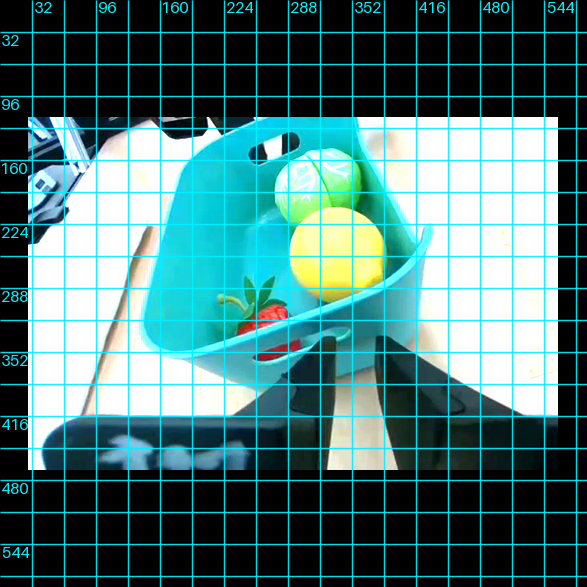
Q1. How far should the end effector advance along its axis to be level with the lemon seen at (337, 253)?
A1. approx. 25 millimetres

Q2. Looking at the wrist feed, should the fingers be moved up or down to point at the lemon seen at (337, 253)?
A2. up

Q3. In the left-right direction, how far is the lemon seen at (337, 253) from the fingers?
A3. left: 6 millimetres

